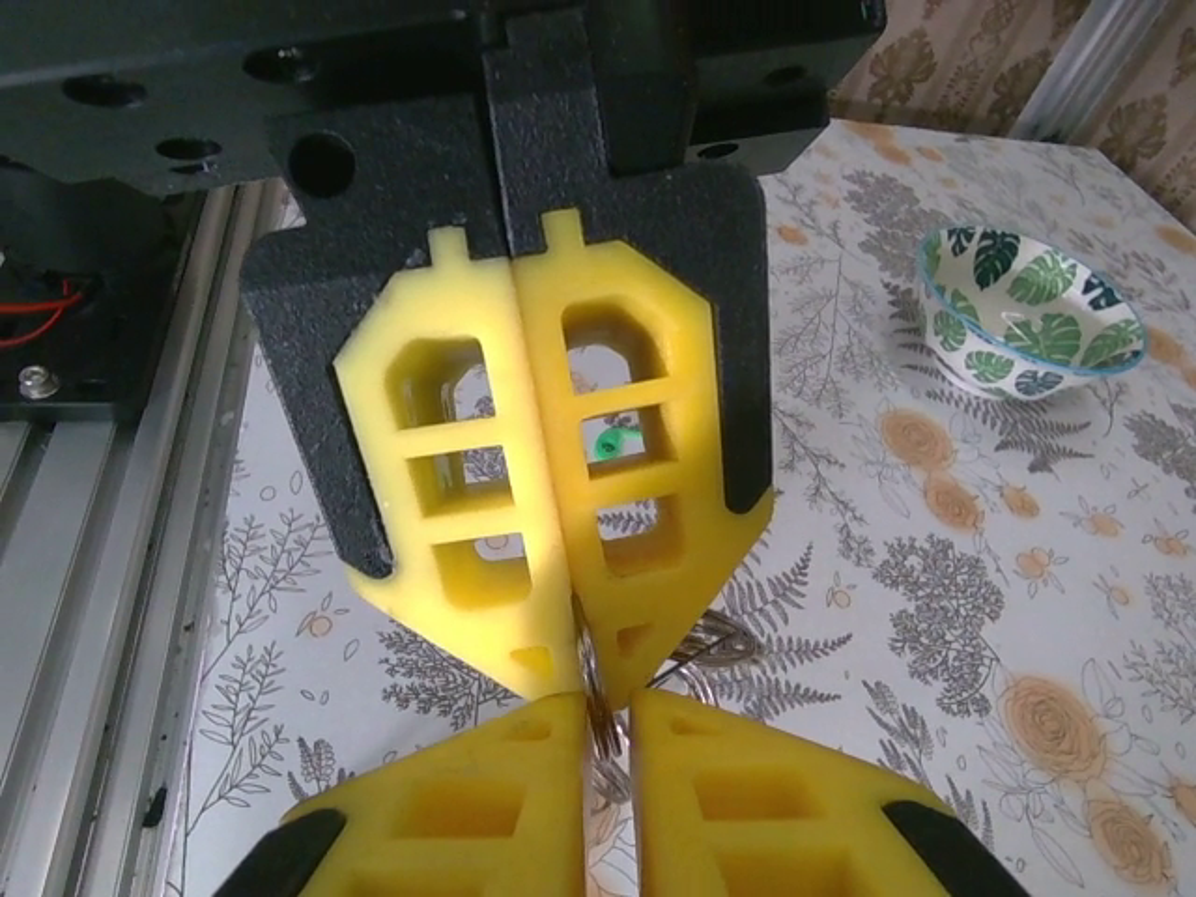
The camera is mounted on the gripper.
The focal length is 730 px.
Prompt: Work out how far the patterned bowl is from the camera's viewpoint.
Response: 42.7 centimeters

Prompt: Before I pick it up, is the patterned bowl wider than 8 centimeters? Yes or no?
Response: yes

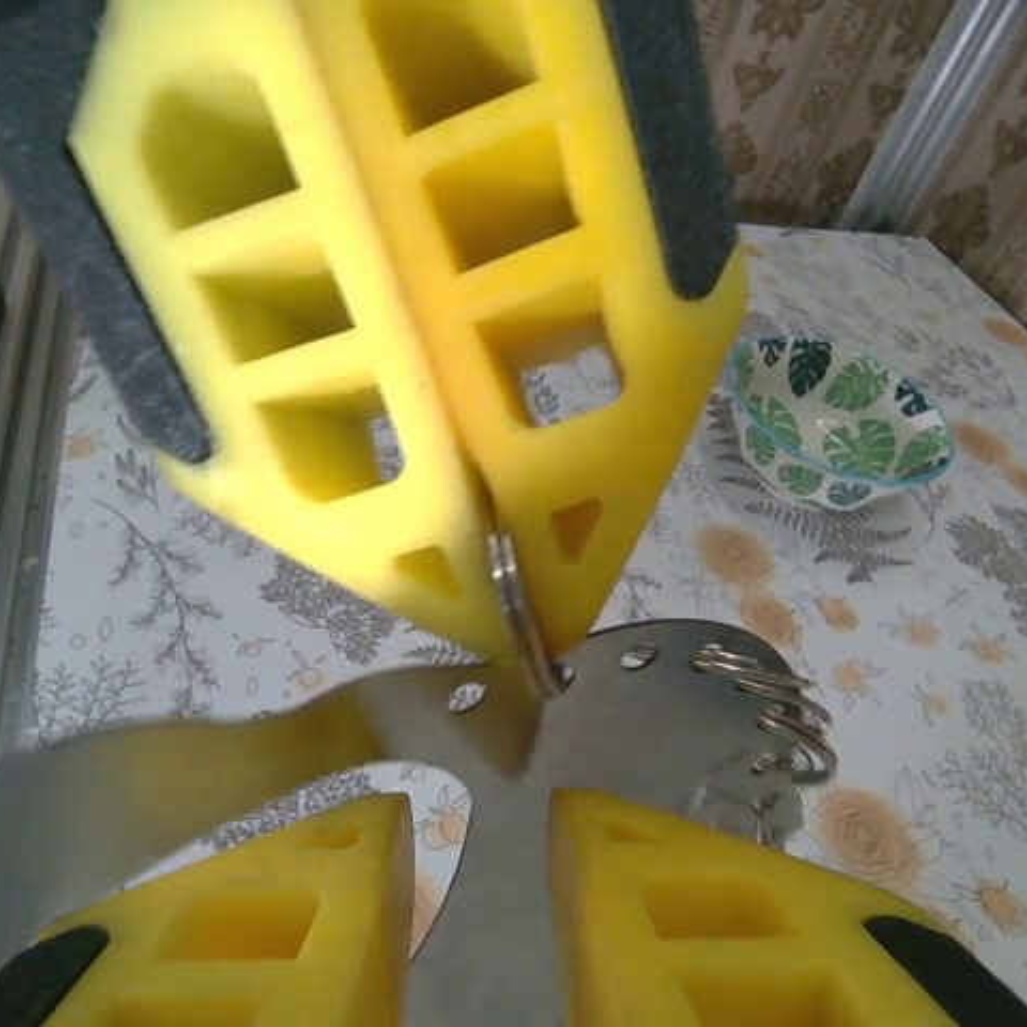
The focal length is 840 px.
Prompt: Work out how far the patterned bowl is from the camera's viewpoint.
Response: 48.9 centimeters

